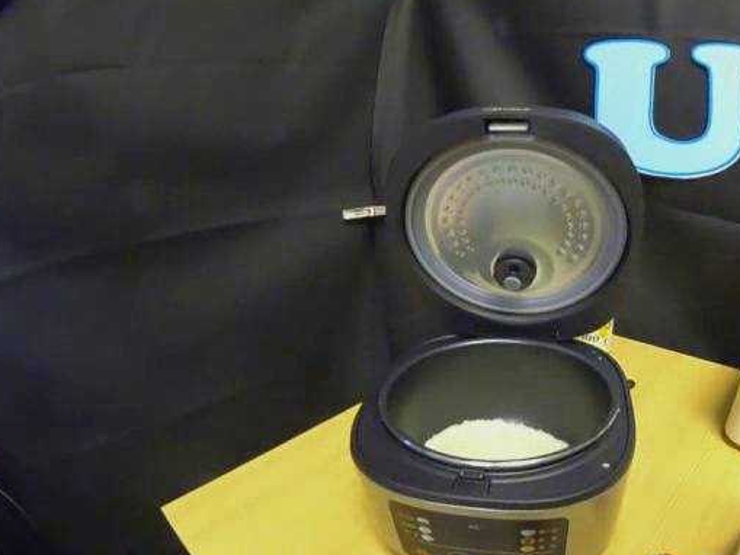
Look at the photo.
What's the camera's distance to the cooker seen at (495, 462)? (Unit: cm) 28
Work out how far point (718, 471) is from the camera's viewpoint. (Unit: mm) 368
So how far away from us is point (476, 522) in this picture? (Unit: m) 0.26
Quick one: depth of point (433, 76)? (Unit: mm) 1010
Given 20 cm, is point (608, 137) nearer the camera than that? Nope
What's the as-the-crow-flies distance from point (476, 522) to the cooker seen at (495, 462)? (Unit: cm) 5
